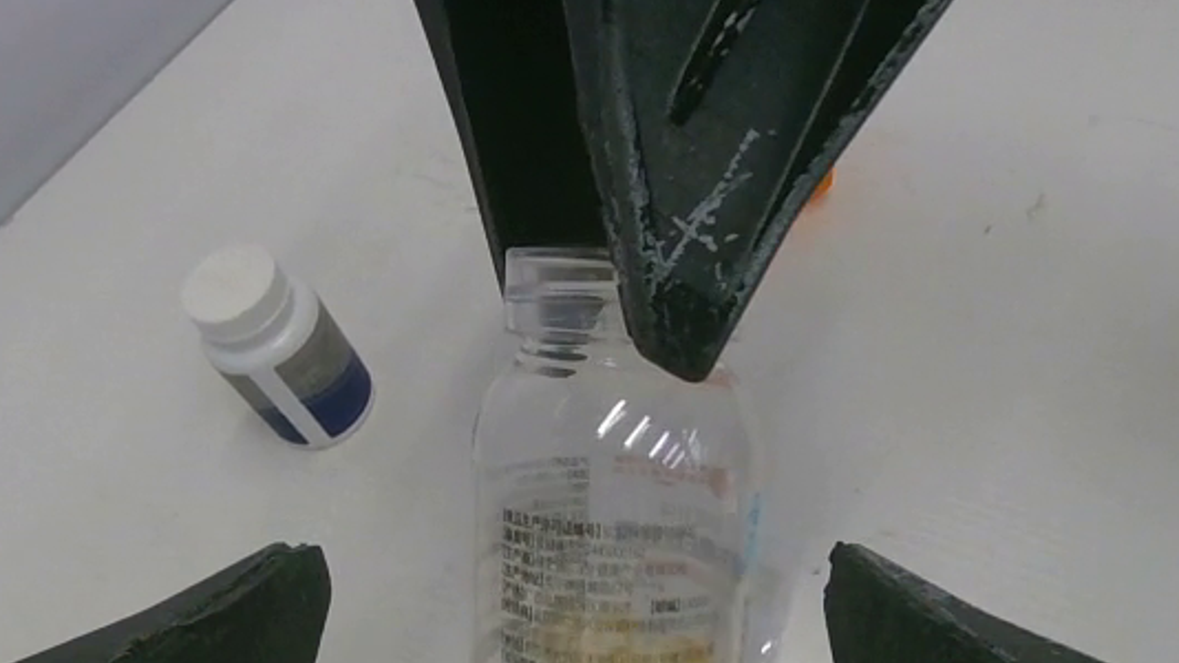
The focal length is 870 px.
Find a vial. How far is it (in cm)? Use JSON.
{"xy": [266, 328], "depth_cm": 33.0}
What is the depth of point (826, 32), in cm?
11.9
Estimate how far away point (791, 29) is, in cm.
11.7
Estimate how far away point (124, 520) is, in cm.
39.3
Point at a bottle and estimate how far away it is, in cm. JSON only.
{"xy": [614, 467], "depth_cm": 12.9}
